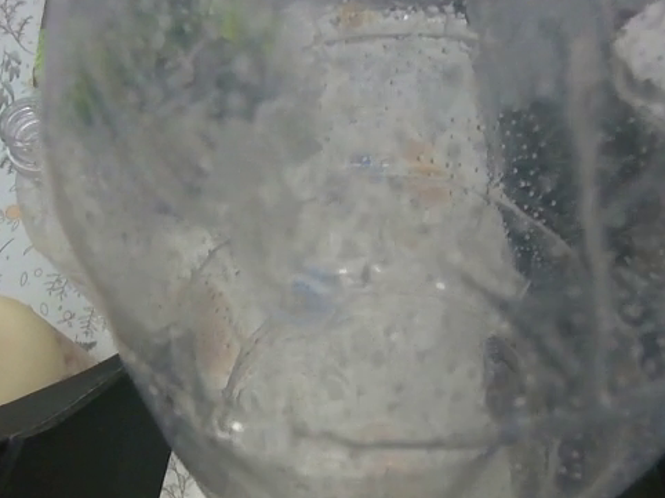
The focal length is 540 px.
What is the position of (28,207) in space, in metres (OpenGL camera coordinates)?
(-0.247, 0.033, -0.442)

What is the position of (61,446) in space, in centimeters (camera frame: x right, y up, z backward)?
(-4.6, -3.3, -9.0)

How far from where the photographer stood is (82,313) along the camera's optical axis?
16.03 inches

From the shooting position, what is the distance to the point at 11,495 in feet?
0.253

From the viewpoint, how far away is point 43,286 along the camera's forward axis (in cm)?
41.6

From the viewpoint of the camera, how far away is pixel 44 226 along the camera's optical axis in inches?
17.13

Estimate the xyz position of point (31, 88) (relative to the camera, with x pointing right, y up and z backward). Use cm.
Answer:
(-27.5, 14.6, -50.1)

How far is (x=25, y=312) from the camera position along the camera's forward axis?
29.2 centimetres

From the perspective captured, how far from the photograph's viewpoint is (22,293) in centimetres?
41.2

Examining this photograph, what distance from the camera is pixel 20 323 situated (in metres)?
0.283

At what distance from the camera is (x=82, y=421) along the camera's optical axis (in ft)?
0.316

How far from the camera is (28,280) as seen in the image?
0.417 meters
